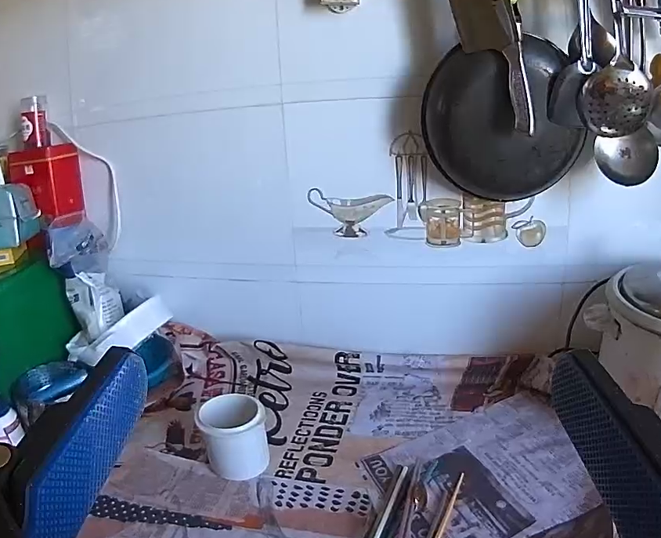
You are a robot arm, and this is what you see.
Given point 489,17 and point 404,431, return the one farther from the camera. point 404,431
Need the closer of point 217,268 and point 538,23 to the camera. point 538,23
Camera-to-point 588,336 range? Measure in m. 0.73
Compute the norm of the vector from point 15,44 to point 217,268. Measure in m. 0.66
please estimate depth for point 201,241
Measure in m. 0.83
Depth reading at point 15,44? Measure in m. 0.78
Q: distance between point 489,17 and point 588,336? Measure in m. 0.54
